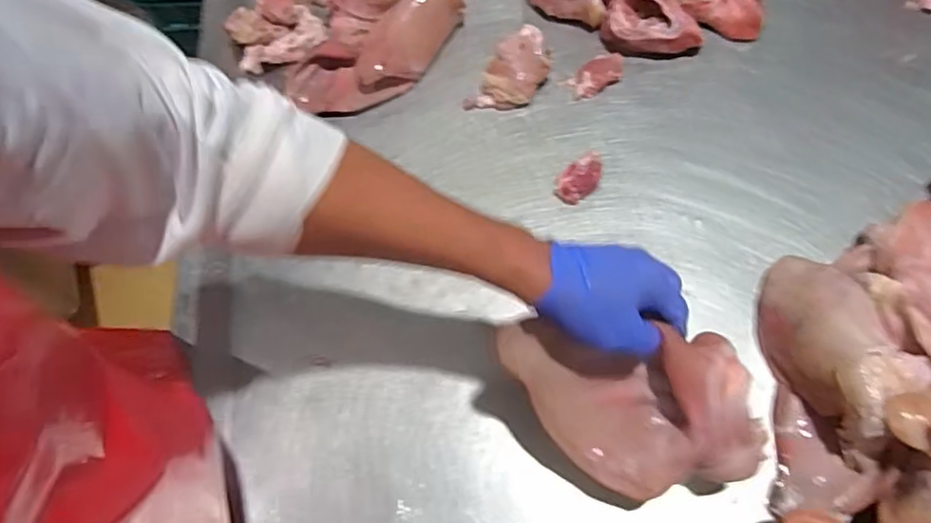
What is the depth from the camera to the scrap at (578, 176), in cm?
68.7
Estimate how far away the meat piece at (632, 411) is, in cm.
50.6
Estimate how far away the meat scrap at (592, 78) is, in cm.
75.3
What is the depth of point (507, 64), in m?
0.721
